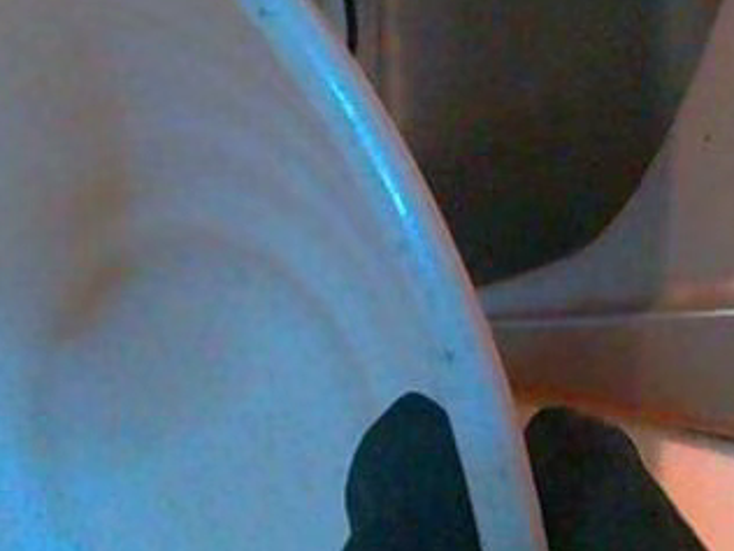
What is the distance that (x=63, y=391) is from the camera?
0.490 ft

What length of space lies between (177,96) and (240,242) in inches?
0.77

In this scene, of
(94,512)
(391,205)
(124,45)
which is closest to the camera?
(391,205)

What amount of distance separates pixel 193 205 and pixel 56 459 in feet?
0.187

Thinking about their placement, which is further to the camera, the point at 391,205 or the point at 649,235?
the point at 649,235

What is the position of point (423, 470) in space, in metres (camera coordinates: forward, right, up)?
(0.071, 0.004, -0.015)

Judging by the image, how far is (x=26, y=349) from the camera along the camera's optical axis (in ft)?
0.489

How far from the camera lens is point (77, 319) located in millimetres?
145

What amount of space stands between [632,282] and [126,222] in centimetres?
9.0

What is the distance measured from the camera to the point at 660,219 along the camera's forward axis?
0.162m

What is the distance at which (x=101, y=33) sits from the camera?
109mm

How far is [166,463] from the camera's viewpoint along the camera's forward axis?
0.470 ft

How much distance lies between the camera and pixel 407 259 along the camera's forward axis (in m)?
0.063

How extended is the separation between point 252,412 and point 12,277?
4.4 centimetres

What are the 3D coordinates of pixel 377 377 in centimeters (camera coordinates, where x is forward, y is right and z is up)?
(10.8, 0.1, -1.2)

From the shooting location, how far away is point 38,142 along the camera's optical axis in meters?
0.129

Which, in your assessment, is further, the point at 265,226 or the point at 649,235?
the point at 649,235

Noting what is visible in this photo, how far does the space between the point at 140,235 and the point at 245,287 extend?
1.8 centimetres

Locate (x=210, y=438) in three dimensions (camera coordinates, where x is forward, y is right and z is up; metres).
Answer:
(0.137, -0.023, -0.024)

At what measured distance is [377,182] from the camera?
0.063 meters

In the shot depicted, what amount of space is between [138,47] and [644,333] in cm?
9.8

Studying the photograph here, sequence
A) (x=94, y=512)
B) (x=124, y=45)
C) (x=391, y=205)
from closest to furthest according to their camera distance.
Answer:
(x=391, y=205) < (x=124, y=45) < (x=94, y=512)

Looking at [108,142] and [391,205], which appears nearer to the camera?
[391,205]
